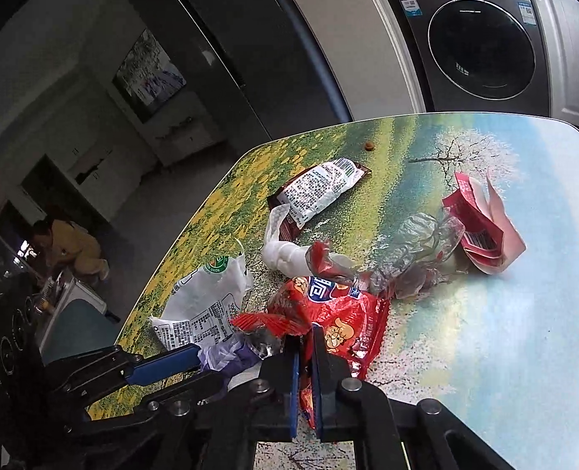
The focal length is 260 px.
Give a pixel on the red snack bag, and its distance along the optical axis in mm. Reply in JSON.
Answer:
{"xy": [339, 312], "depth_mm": 124}

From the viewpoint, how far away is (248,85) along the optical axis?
1315 mm

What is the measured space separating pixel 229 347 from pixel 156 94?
3133 millimetres

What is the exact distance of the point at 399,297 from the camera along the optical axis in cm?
14.7

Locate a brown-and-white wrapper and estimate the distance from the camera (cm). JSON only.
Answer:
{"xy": [314, 186], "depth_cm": 23.2}

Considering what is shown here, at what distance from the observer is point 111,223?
3.50m

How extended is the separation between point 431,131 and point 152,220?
7.955 ft

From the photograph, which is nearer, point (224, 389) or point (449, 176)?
point (224, 389)

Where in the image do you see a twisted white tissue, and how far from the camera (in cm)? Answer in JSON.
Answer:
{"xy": [286, 254], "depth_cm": 19.1}

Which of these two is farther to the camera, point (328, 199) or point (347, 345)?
point (328, 199)

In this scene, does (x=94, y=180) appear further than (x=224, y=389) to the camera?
Yes

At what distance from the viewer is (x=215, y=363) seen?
147 mm

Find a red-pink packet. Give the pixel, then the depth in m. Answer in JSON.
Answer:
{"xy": [482, 224], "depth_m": 0.129}

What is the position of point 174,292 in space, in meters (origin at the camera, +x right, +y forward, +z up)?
(-0.094, 0.191, -0.044)

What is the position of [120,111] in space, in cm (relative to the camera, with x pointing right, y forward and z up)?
(-263.3, 307.1, 202.7)

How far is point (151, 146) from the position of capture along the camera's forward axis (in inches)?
122.56

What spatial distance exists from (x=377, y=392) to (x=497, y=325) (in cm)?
9.9

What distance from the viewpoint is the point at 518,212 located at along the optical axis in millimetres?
142

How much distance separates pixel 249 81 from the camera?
1.28 metres

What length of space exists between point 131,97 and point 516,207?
368.7 centimetres

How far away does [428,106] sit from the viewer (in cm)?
99.4
